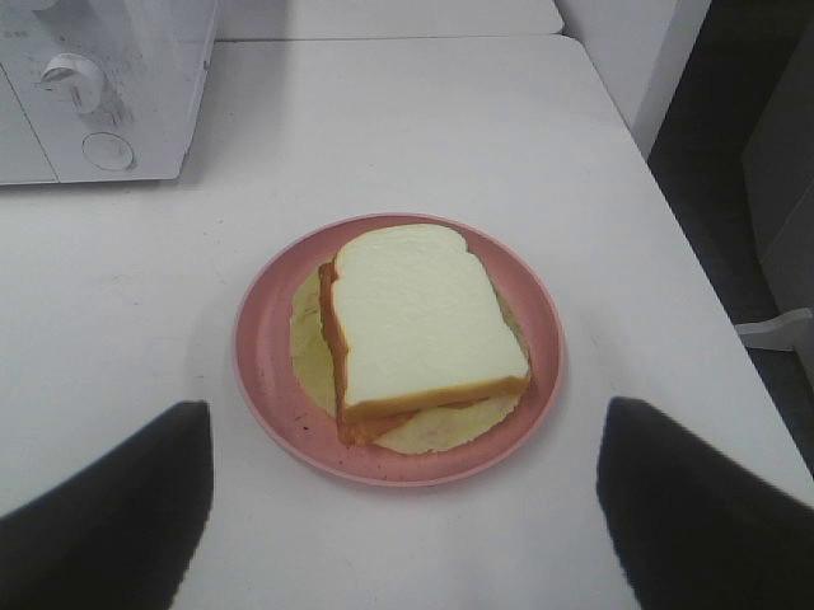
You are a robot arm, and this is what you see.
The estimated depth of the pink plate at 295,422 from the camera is 38.0 cm.
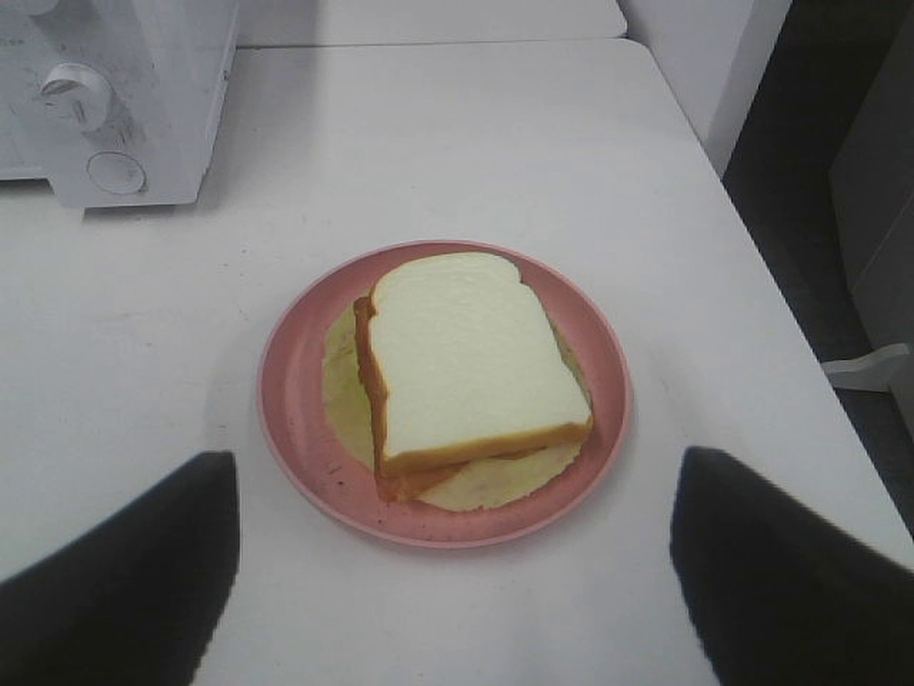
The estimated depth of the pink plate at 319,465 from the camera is 38.2 cm.
